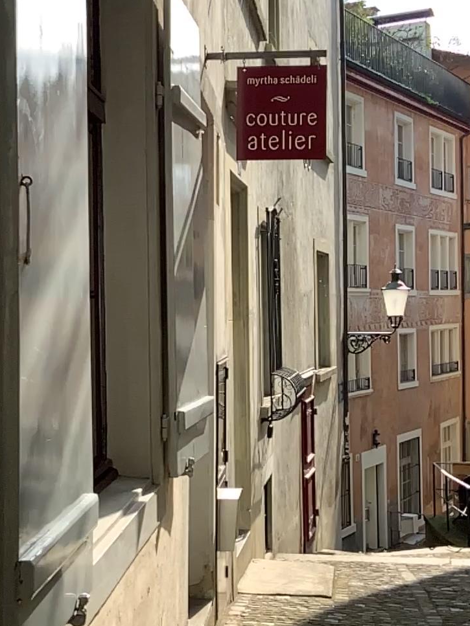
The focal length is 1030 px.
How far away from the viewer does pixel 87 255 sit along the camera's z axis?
2.66 metres

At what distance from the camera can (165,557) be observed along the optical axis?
3.71 metres

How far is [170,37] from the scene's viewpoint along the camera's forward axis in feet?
12.1

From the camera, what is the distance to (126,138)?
351 cm

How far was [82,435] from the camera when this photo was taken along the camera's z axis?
2264mm
